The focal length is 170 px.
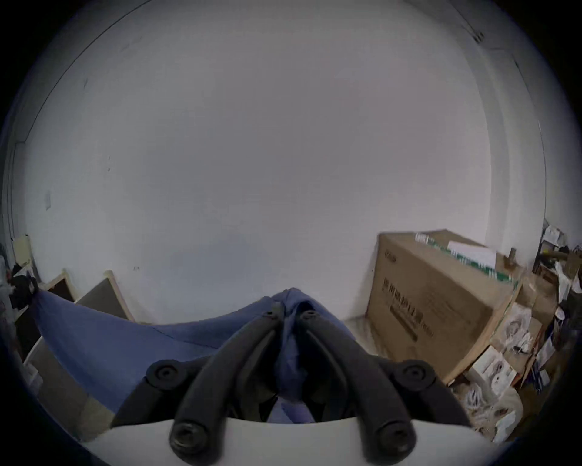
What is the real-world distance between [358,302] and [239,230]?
28.17 inches

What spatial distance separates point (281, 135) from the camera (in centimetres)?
58.5

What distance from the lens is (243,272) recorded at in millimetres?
720

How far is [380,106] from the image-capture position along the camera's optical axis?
56.8 cm

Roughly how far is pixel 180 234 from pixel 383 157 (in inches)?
37.03

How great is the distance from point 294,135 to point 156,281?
93.6 centimetres

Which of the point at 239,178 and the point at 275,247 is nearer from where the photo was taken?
the point at 239,178

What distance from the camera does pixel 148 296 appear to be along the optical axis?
0.693 m

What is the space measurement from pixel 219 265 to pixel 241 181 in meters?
0.366

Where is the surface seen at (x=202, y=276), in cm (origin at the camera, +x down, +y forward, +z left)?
(19.4, 70.1, 39.8)

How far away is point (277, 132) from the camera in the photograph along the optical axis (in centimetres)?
58.0

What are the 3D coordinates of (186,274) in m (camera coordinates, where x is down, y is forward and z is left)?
(0.190, 0.689, 0.484)

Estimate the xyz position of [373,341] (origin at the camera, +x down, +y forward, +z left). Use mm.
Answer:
(554, 708, -427)

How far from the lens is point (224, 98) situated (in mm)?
514

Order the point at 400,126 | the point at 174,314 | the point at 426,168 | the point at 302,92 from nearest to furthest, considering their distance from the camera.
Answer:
the point at 302,92 → the point at 400,126 → the point at 426,168 → the point at 174,314

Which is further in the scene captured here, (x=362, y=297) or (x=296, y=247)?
(x=362, y=297)

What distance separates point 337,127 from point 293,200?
0.353 meters

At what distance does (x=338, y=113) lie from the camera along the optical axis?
22.60 inches

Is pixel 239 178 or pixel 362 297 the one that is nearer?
pixel 239 178

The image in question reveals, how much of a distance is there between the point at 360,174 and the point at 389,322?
667 millimetres

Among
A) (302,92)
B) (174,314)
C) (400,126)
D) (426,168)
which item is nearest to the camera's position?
(302,92)

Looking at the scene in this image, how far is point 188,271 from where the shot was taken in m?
0.687

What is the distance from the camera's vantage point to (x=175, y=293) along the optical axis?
707mm
